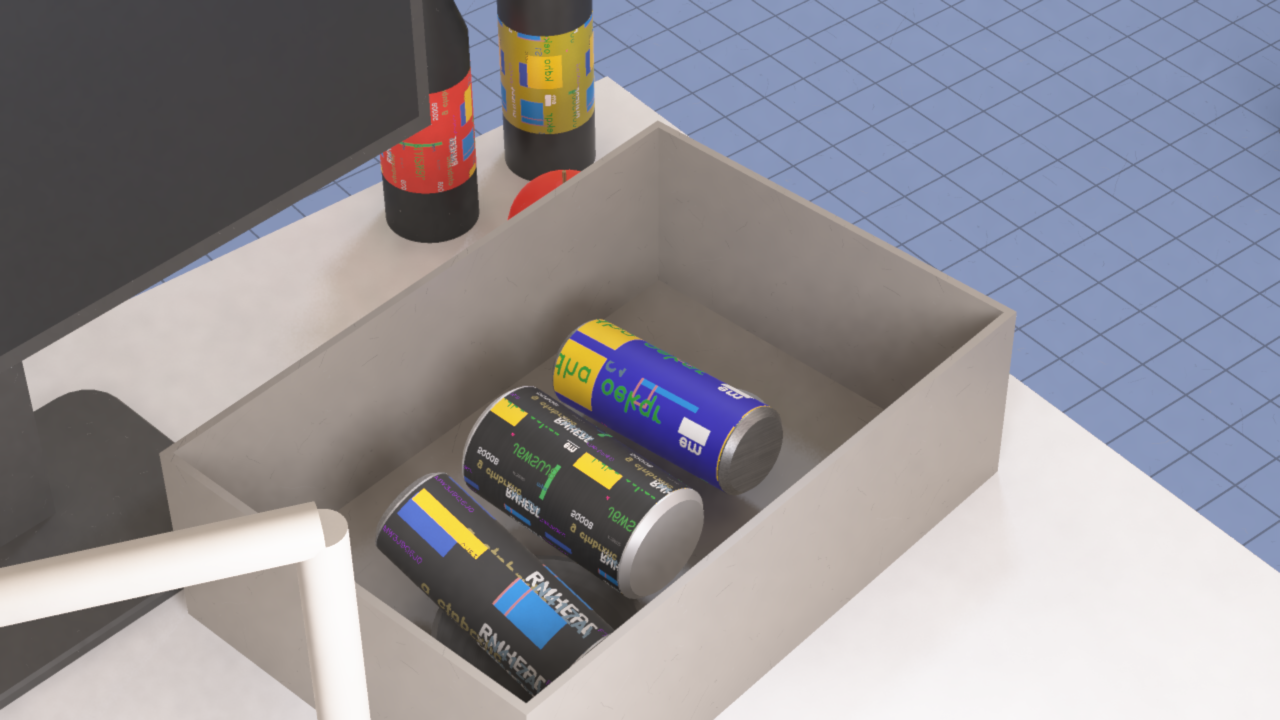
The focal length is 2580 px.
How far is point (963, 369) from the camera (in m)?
1.375
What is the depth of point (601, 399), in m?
1.444
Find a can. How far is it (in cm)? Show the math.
Pixel: (668, 406)
Endpoints: (558, 350), (774, 463)
Span in pixels = √((774 - 558)² + (463 - 350)²) = 244 px
Physical span ≈ 14.0 cm
Distance = focal length · physical span / span in pixels = 2580 · 14.0 / 244 = 148.0 cm
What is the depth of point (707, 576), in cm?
125.9
